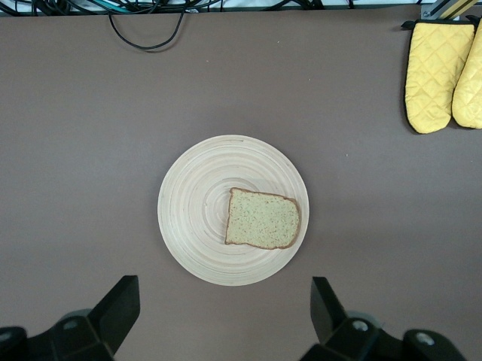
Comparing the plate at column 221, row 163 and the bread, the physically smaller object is the bread.
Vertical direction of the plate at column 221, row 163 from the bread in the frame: up
